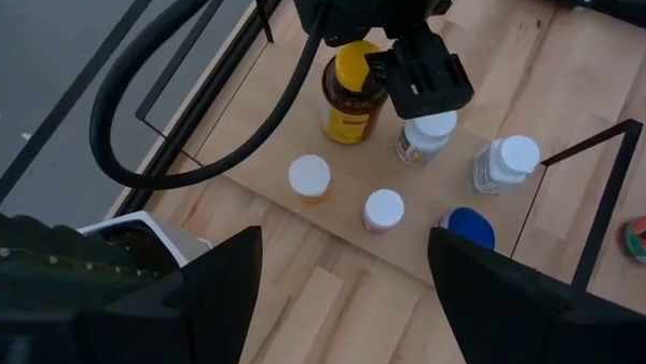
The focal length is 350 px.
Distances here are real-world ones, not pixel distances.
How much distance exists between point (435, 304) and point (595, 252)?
20.8 cm

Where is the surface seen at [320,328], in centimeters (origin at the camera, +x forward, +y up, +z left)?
(44.1, -18.7, 0.3)

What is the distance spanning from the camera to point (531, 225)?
462mm

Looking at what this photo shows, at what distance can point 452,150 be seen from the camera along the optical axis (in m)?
0.444

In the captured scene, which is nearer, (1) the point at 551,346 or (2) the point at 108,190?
(1) the point at 551,346

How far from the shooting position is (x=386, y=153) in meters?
0.446

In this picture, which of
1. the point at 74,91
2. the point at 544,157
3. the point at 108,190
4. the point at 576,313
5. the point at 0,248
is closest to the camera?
the point at 576,313

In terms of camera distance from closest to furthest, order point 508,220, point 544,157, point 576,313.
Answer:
point 576,313
point 508,220
point 544,157

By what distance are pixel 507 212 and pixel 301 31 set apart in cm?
39.1

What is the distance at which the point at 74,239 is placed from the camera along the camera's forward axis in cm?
26.5

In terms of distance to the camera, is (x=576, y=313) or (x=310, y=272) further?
(x=310, y=272)

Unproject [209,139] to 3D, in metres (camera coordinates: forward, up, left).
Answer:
(0.460, 0.055, 0.149)

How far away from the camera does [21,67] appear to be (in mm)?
1543

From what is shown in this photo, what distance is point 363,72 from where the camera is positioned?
32.5cm

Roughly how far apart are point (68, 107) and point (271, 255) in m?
1.500

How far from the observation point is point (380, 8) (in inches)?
8.59

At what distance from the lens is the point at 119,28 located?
61.77 inches

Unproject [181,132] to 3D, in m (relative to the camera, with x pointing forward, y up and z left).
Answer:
(0.498, 0.071, 0.202)

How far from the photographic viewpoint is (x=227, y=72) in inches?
20.58

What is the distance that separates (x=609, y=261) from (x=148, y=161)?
2.074 feet

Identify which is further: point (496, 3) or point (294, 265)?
point (496, 3)

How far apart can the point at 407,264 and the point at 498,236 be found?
115 mm

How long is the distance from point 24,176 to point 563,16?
1840 mm
